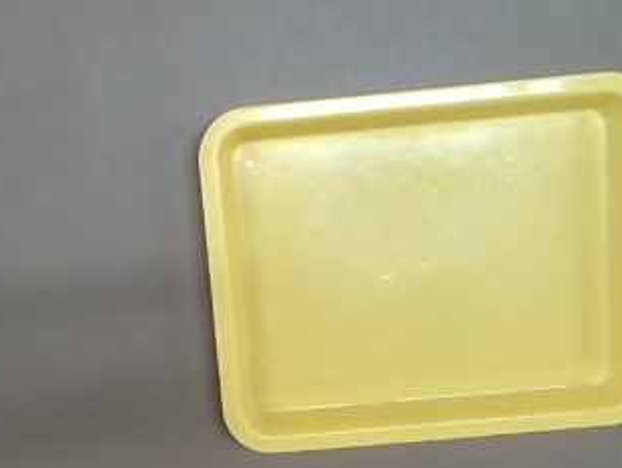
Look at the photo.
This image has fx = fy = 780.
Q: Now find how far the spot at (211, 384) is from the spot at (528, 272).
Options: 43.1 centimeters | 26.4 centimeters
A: 26.4 centimeters
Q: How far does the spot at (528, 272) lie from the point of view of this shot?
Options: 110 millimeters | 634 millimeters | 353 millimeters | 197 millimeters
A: 634 millimeters
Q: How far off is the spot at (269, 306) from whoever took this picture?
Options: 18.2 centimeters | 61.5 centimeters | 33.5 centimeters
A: 61.5 centimeters
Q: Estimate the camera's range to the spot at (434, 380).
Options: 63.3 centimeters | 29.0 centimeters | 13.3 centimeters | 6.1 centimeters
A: 63.3 centimeters
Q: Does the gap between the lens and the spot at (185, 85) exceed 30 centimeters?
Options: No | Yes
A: Yes
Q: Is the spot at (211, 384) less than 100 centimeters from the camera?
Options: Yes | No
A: Yes
